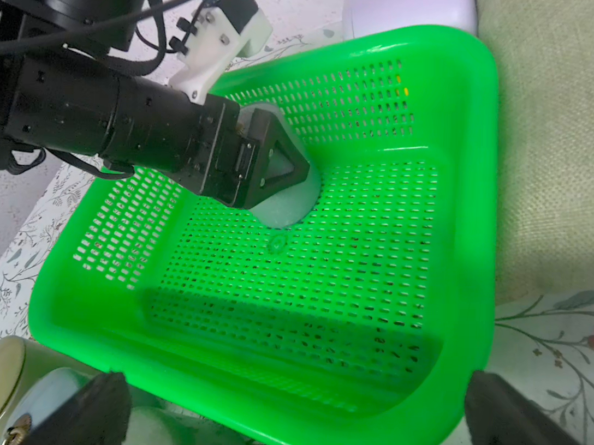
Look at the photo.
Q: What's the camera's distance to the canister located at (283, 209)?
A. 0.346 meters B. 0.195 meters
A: A.
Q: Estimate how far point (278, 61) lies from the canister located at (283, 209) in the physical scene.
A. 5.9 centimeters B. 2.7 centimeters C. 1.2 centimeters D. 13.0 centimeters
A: D.
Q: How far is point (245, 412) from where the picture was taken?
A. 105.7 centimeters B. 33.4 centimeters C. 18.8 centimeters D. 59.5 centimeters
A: C.
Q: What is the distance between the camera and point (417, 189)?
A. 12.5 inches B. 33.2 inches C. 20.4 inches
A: A.
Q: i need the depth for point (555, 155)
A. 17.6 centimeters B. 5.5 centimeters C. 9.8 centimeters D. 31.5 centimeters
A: A.
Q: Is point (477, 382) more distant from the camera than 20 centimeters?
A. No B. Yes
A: A.
